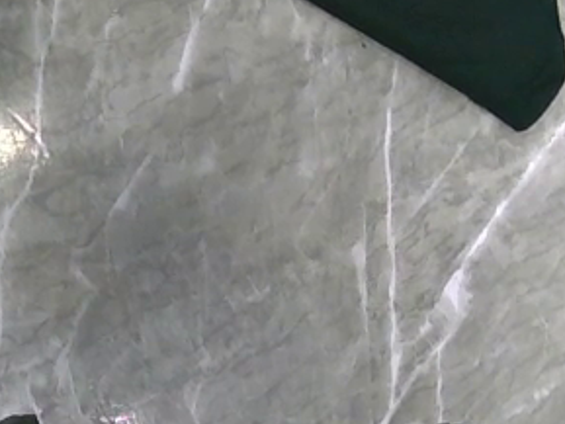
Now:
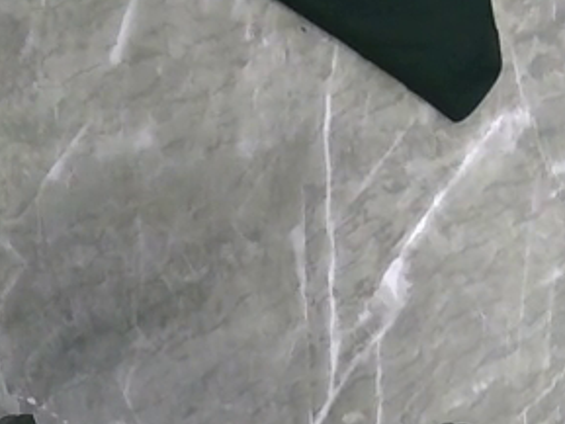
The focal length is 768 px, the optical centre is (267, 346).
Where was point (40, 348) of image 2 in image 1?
[111, 370]
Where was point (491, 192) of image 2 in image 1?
[555, 199]
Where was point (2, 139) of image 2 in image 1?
[71, 172]
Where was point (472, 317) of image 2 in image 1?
[533, 325]
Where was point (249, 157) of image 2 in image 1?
[310, 176]
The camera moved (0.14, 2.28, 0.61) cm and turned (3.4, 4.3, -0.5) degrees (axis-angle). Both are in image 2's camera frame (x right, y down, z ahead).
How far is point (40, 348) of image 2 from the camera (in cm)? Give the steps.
In image 1: (111, 370)
Lens distortion: small
With the camera's turn undone = (111, 370) rotated by (-3.4, -4.3, 0.5) degrees = (49, 415)
Parallax in y = 415 - 348 = 67 px
Pixels from centre = 415 - 346 = 69 px
Depth = (focal length * move down - pixels from centre * move ahead) / parallax = (768 * 2.28 - 69 * 0.61) / 67 = (1751.04 - 42.09) / 67 = 1708.95 / 67 = 25.5 cm
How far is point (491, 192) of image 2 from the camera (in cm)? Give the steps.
In image 1: (555, 199)
Lens distortion: small
With the camera's turn undone = (555, 199) rotated by (-3.4, -4.3, 0.5) degrees = (490, 251)
Parallax in y = 251 - 192 = 59 px
Pixels from centre = 251 - 346 = -95 px
Depth = (focal length * move down - pixels from centre * move ahead) / parallax = (768 * 2.28 - (-95) * 0.61) / 59 = (1751.04 - (-57.95)) / 59 = 1808.99 / 59 = 30.7 cm
